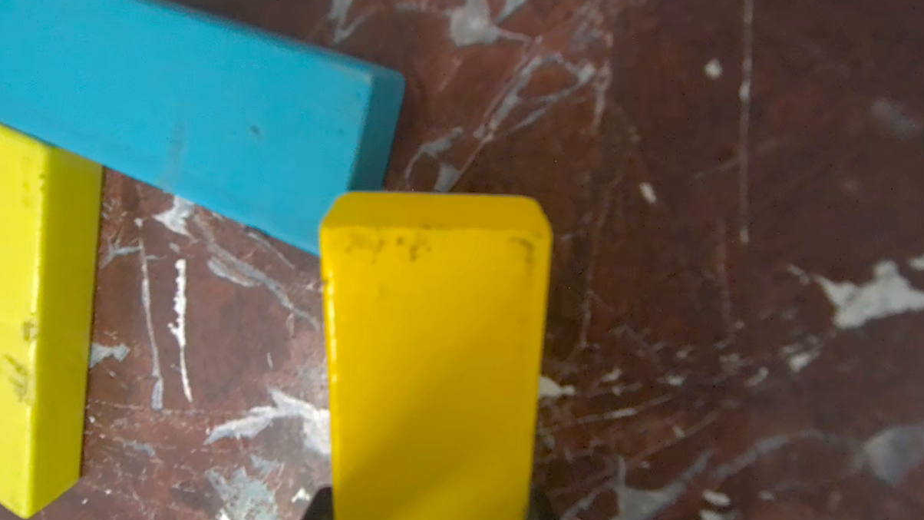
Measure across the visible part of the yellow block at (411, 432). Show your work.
Actual size ≈ 2.8 cm
Edges: (331, 432), (533, 432)
Size in the image = 533 - 331 = 202 px
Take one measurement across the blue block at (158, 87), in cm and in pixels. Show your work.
Actual size ≈ 2.9 cm
Edges: (132, 176), (182, 8)
Size in the image = sqrt((182 - 132)^2 + (176 - 8)^2) = 175 px
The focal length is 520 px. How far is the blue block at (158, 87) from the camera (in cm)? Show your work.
Distance = focal length * actual size / size in the image = 520 * 2.9 / 175 = 8.6 cm
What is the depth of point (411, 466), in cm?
7.3
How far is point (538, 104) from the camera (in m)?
0.083
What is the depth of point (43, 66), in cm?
9.5
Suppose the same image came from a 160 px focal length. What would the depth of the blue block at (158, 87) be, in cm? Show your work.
Distance = focal length * actual size / size in the image = 160 * 2.9 / 175 = 2.7 cm
